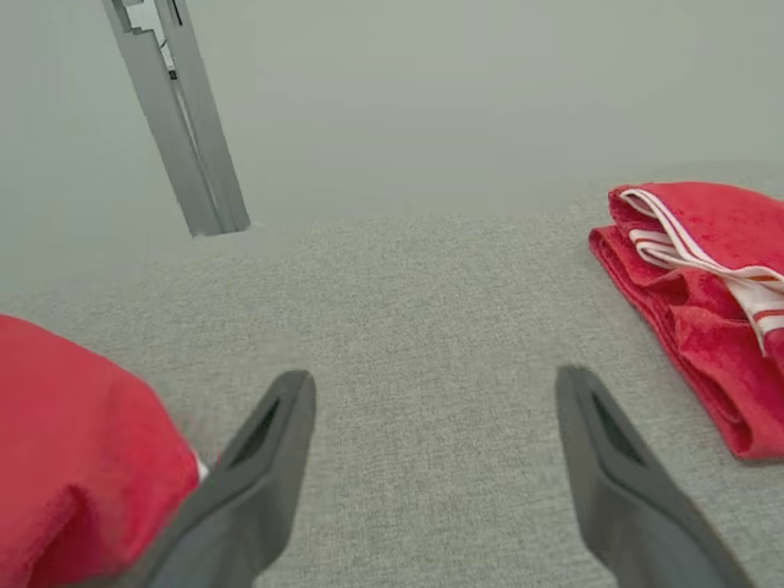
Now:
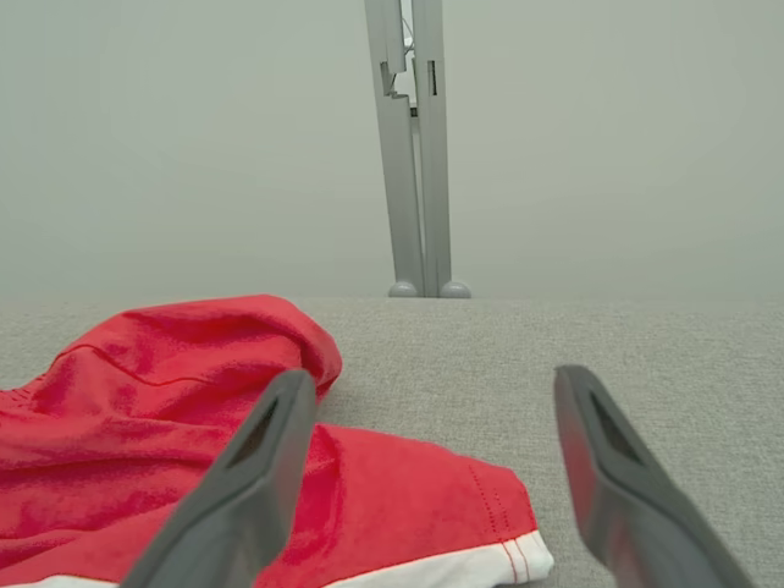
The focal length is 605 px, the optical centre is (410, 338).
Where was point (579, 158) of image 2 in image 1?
[348, 77]
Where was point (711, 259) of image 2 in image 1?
[495, 163]
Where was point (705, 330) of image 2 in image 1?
[462, 215]
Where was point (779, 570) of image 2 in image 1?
[511, 409]
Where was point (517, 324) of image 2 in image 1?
[280, 242]
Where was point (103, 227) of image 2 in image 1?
out of view
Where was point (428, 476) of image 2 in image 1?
[136, 394]
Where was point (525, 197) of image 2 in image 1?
[304, 126]
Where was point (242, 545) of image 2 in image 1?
on the gripper
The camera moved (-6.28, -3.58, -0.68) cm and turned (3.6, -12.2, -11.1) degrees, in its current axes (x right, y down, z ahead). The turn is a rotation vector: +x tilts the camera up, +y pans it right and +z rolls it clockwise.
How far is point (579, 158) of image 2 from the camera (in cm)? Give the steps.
Match in image 1: (348, 77)
Lens distortion: small
With the camera's turn undone = (348, 77) rotated by (-3.6, 12.2, 11.1) degrees = (524, 124)
Parallax in x = 524 - 579 = -55 px
Pixels from centre = 524 - 410 = 114 px
Depth = (focal length · move right - pixels from centre · move ahead) / parallax = (605 · (-6.28) - 114 · (-0.68)) / (-55) = (-3799.4 - (-77.52)) / (-55) = -3721.88 / (-55) = 67.7 cm
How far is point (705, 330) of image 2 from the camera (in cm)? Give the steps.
Match in image 1: (462, 215)
Lens distortion: small
With the camera's turn undone = (462, 215) rotated by (-3.6, 12.2, 11.1) degrees = (615, 275)
Parallax in x = 615 - 705 = -90 px
Pixels from centre = 615 - 410 = 205 px
Depth = (focal length · move right - pixels from centre · move ahead) / parallax = (605 · (-6.28) - 205 · (-0.68)) / (-90) = (-3799.4 - (-139.4)) / (-90) = -3660 / (-90) = 40.7 cm
